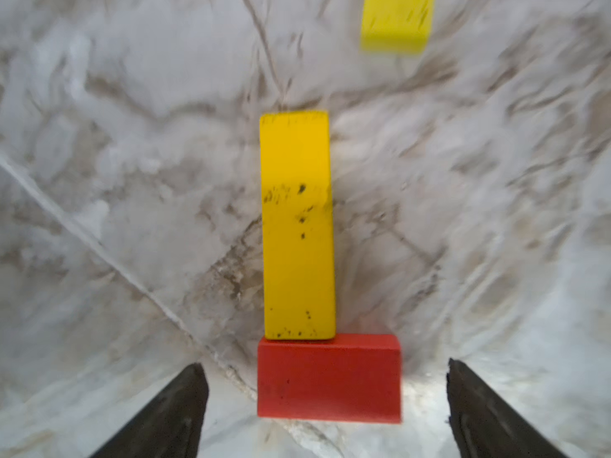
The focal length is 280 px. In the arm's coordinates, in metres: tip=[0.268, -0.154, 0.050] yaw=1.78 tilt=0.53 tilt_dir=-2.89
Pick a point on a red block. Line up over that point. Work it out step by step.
Red block: pixel (335, 378)
Spot straight below the gripper: (327, 350)
Gap right in the image ~ 0.003 m
Gap up in the image ~ -0.011 m
Image right, in the arm's axes = (cos(yaw), sin(yaw)) = (cos(1.78), sin(1.78)) = (-0.208, 0.978)
Image up, in the arm's axes = (-sin(yaw), cos(yaw)) = (-0.978, -0.208)
Move = gap right * image right + gap up * image up = 0.003 * (-0.208, 0.978) + (-0.011) * (-0.978, -0.208) = (0.010, 0.005) m
Target = tip + move = (0.268, -0.154) + (0.010, 0.005) = (0.278, -0.149) m
Distance to move = sqrt(0.010**2 + 0.005**2) = 0.011 m
Lined up already (within 0.02 m)? 0.011 < 0.02, so yes
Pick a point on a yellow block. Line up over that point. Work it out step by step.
Yellow block: pixel (296, 152)
Spot straight below the gripper: (327, 350)
Gap right in the image ~ -0.013 m
Gap up in the image ~ 0.079 m
Image right, in the arm's axes = (cos(yaw), sin(yaw)) = (cos(1.78), sin(1.78)) = (-0.208, 0.978)
Image up, in the arm's axes = (-sin(yaw), cos(yaw)) = (-0.978, -0.208)
Move = gap right * image right + gap up * image up = -0.013 * (-0.208, 0.978) + 0.079 * (-0.978, -0.208) = (-0.075, -0.029) m
Target = tip + move = (0.268, -0.154) + (-0.075, -0.029) = (0.193, -0.183) m
Distance to move = sqrt((-0.075)**2 + (-0.029)**2) = 0.080 m
Lined up already (within 0.02 m)? 0.080 >= 0.02, so no
